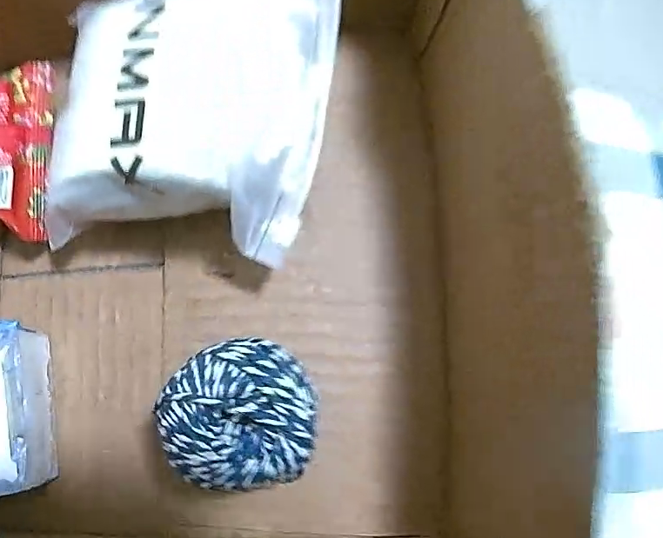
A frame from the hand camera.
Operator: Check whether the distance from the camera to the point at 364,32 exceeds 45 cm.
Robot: No.
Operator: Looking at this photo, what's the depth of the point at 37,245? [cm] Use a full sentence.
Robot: The range from the camera to the point at 37,245 is 22.6 cm.
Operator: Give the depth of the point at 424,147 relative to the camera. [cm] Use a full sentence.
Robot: From where the picture was taken, the point at 424,147 is about 24.8 cm away.
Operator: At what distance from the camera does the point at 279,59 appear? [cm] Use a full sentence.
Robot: Seen from the camera, the point at 279,59 lies at a depth of 19.2 cm.
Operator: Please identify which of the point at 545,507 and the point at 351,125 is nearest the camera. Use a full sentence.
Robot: From the camera's viewpoint, the closer of the point at 545,507 and the point at 351,125 is the point at 545,507.
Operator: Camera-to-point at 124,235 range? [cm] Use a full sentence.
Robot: The point at 124,235 appears at a camera distance of 23.0 cm.
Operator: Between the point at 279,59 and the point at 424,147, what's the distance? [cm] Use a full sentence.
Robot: A straight line from the point at 279,59 to the point at 424,147 would be 8.5 cm long.
